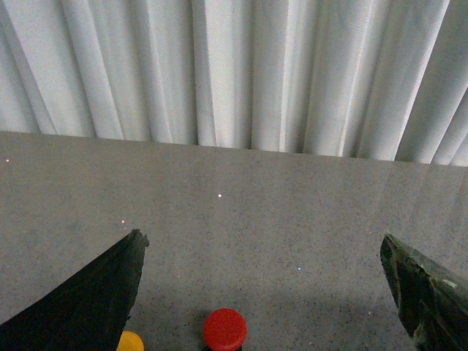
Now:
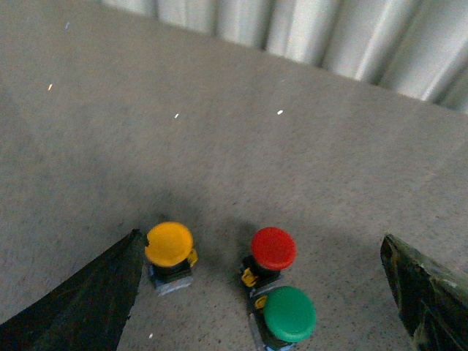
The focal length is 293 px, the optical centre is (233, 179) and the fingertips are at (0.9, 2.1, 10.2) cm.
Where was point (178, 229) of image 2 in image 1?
[128, 338]
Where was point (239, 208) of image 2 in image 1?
[194, 297]
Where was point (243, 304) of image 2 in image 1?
out of view
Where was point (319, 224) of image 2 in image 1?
[274, 293]
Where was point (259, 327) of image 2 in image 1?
out of view
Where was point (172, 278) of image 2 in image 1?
out of view
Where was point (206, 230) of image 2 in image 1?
[165, 330]
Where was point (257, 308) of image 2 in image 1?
out of view
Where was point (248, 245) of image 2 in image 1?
[202, 334]
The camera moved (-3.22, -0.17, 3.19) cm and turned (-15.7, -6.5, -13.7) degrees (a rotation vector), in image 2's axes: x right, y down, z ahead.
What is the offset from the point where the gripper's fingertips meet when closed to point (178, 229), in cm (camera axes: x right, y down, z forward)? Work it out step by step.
Same point in image 1: (128, 338)
Lens distortion: small
Without the rotation = (128, 338) rotated by (15.7, 6.5, 13.7) degrees = (150, 221)
Disparity in x = 150 - 178 = -28 px
Pixels from centre = 150 - 233 = -83 px
Depth = (focal length * move right - pixels from centre * move ahead) / disparity = (293 * (-3.22) - (-83) * 3.19) / (-28) = (-943.46 - (-264.77)) / (-28) = -678.69 / (-28) = 24.2 cm
Right of the camera = (x - centre x) * depth / focal length = (178 - 233) * 24.2 / 293 = -4.5 cm
Down from the camera = (y - centre y) * depth / focal length = (229 - 179) * 24.2 / 293 = 4.1 cm
Offset = (right, down, depth) - fingertips = (-4.5, 4.1, 24.2) - (0.9, 2.1, 10.2) = (-5.4, 2.0, 14.0) cm
If I closed now, would that point be between the fingertips? no
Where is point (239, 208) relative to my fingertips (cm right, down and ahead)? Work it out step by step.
Same point in image 1: (194, 297)
Lens distortion: small
Without the rotation = (194, 297) rotated by (15.7, 6.5, 13.7) degrees = (213, 203)
Disparity in x = 213 - 239 = -26 px
Pixels from centre = 213 - 233 = -20 px
Depth = (focal length * move right - pixels from centre * move ahead) / disparity = (293 * (-3.22) - (-20) * 3.19) / (-26) = (-943.46 - (-63.8)) / (-26) = -879.66 / (-26) = 33.8 cm
Right of the camera = (x - centre x) * depth / focal length = (239 - 233) * 33.8 / 293 = 0.7 cm
Down from the camera = (y - centre y) * depth / focal length = (208 - 179) * 33.8 / 293 = 3.3 cm
Offset = (right, down, depth) - fingertips = (0.7, 3.3, 33.8) - (0.9, 2.1, 10.2) = (-0.2, 1.2, 23.6) cm
If I closed now, would that point be between the fingertips? no
